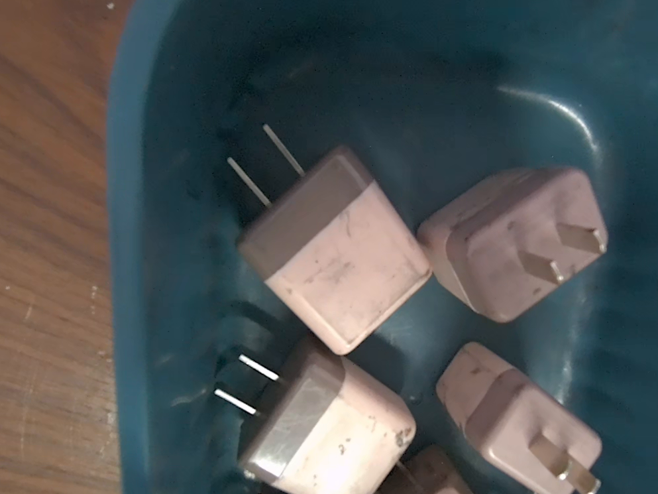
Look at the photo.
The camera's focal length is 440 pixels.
[request] I'd like the distance from the camera to the point at (193,341).
[reply] 12.2 centimetres
[request] Tell me how far into the scene the point at (629,143) sits, measured from the camera.
[reply] 14.1 centimetres
[request] Please report the distance between the lens and the point at (488,97).
[reply] 14.7 centimetres
